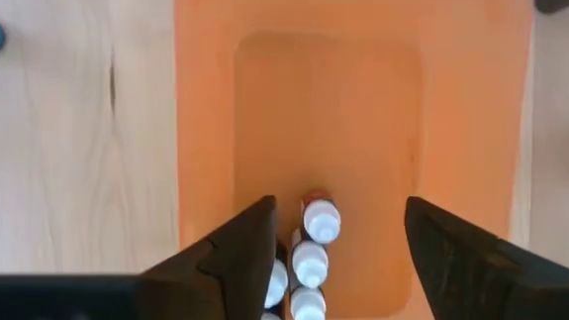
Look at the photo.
Does the TCP fall short of the orange tray @ column 330, row 106 after 0.05 m along its heading?
A: No
B: Yes
B
Is the gripper's aim off the orange tray @ column 330, row 106 by no more than 0.014 m?
A: No
B: Yes
A
